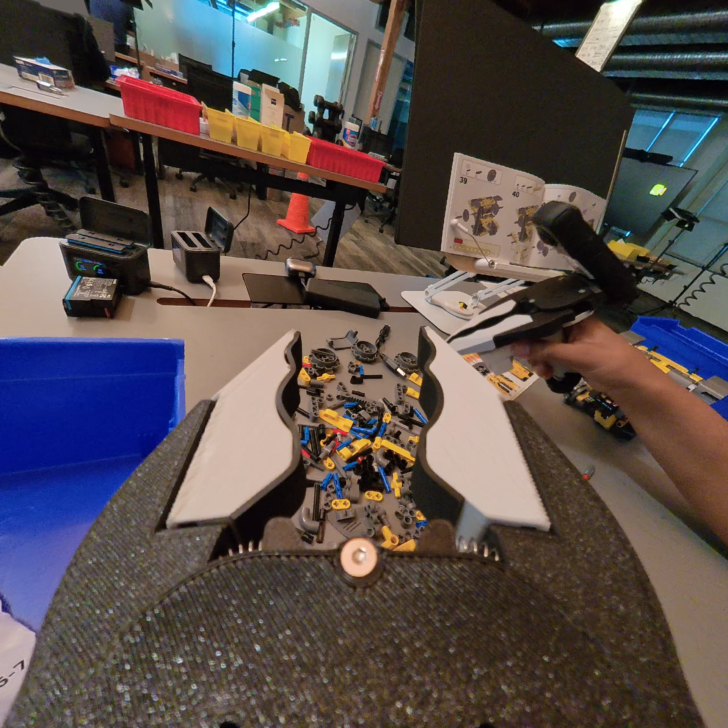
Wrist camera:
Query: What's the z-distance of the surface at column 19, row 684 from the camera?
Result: About 0.137 m.
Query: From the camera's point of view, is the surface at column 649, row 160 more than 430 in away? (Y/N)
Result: N
